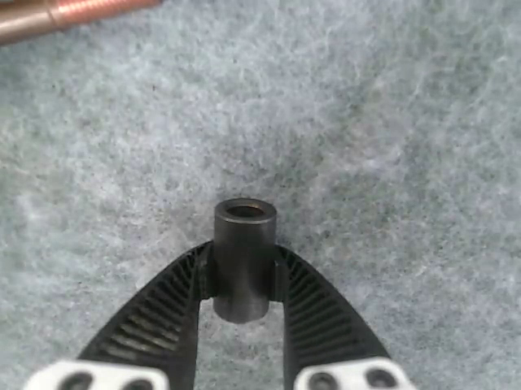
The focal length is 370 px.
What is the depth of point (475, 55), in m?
0.115
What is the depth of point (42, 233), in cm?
12.8
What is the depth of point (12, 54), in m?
0.113
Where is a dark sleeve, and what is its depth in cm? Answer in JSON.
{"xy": [242, 244], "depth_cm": 10.7}
